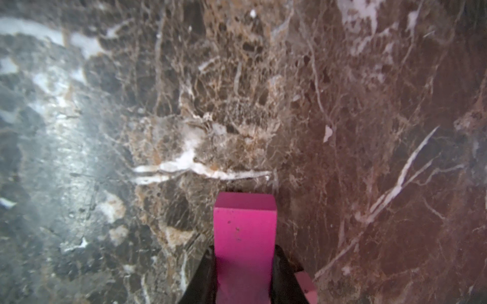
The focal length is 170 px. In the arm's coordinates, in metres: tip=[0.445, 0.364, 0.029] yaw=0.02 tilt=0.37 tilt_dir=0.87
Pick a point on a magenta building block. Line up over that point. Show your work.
Magenta building block: pixel (245, 231)
Spot straight below the gripper: (242, 253)
Offset right in the image ≈ -0.002 m
Offset up in the image ≈ 0.020 m
Image right, in the arm's axes = (cos(yaw), sin(yaw)) = (cos(0.02), sin(0.02)) = (1.000, 0.020)
Image up, in the arm's axes = (-sin(yaw), cos(yaw)) = (-0.020, 1.000)
Move = offset right * image right + offset up * image up = -0.002 * (1.000, 0.020) + 0.020 * (-0.020, 1.000) = (-0.002, 0.020) m
New position = tip + move = (0.445, 0.364) + (-0.002, 0.020) = (0.443, 0.384) m
Distance to move = sqrt((-0.002)^2 + 0.020^2) = 0.02010 m
Lined up already (within 0.02 m)? 0.02010 >= 0.02, so no
